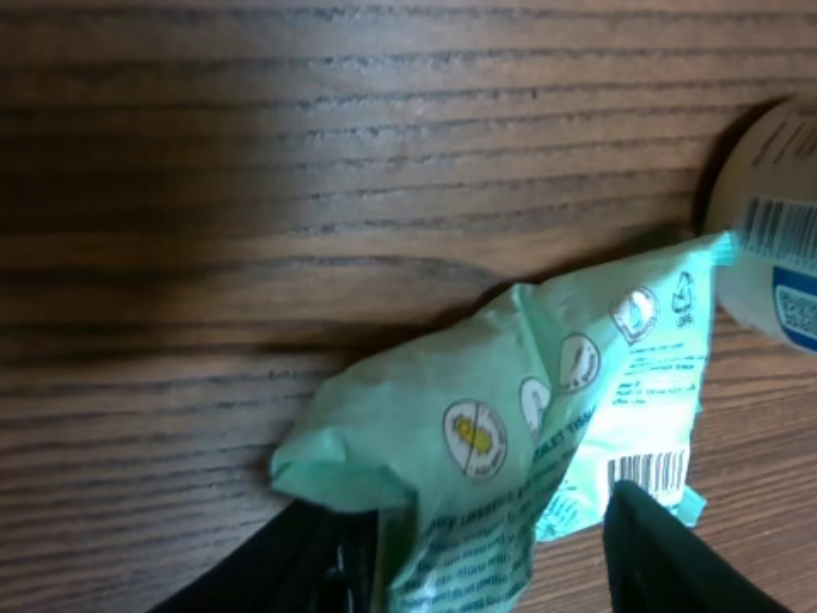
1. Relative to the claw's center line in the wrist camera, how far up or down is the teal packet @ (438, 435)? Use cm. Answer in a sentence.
In the wrist camera image, the vertical offset of the teal packet from the gripper's pointing line is 1.1 cm up.
